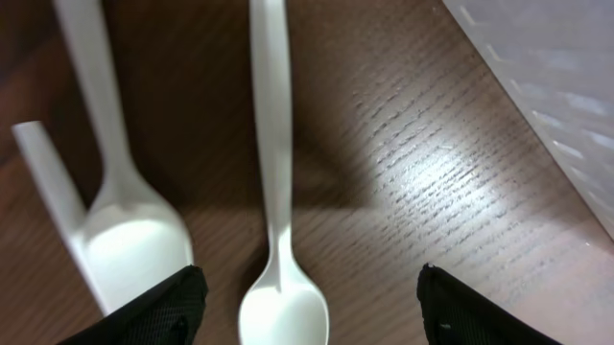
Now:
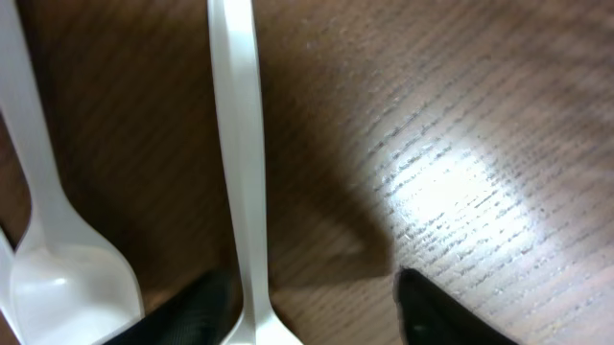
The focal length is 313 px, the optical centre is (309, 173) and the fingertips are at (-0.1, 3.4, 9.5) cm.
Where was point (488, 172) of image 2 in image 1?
[471, 149]
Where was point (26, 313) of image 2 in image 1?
[101, 261]
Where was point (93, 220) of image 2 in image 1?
[155, 183]
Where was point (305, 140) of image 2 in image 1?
[325, 119]
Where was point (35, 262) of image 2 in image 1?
[109, 216]
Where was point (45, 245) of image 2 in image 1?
[117, 202]
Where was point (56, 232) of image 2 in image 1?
[126, 192]
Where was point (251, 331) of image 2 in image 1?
[276, 275]
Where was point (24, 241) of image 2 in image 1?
[99, 198]
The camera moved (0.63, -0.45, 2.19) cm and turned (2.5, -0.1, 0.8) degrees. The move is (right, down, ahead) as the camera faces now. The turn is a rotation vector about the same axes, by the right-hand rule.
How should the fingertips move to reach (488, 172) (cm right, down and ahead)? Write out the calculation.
Same point in image 1: (471, 149)
Lens distortion: small
Without the rotation = (471, 149) rotated by (-2.5, 0.1, -0.8) degrees = (471, 160)
Parallax in x = 471 - 488 = -17 px
Pixels from centre = 471 - 309 = 162 px
Depth = (focal length × move right - pixels from centre × move ahead) / parallax = (313 × 0.63 - 162 × 2.19) / (-17) = (197.19 - 354.78) / (-17) = -157.59 / (-17) = 9.3 cm
Right of the camera = (x - centre x) × depth / focal length = (488 - 309) × 9.3 / 313 = 5.3 cm
Down from the camera = (y - centre y) × depth / focal length = (172 - 173) × 9.3 / 313 = 0.0 cm
Offset = (right, down, depth) - fingertips = (5.3, 0.0, 9.3) - (-0.1, 3.4, 9.5) = (5.4, -3.4, -0.2) cm
Would the fingertips close on that exact spot? no
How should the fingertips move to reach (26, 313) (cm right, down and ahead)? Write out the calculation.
Same point in image 1: (101, 261)
Lens distortion: small
Without the rotation = (101, 261) rotated by (-2.5, 0.1, -0.8) degrees = (100, 279)
Parallax in x = 100 - 26 = 74 px
Pixels from centre = 100 - 309 = -209 px
Depth = (focal length × move right - pixels from centre × move ahead) / parallax = (313 × 0.63 - (-209) × 2.19) / 74 = (197.19 - (-457.71)) / 74 = 654.9 / 74 = 8.8 cm
Right of the camera = (x - centre x) × depth / focal length = (26 - 309) × 8.8 / 313 = -8.0 cm
Down from the camera = (y - centre y) × depth / focal length = (313 - 173) × 8.8 / 313 = 3.9 cm
Offset = (right, down, depth) - fingertips = (-8.0, 3.9, 8.8) - (-0.1, 3.4, 9.5) = (-7.9, 0.5, -0.7) cm
Would the fingertips close on that exact spot? no
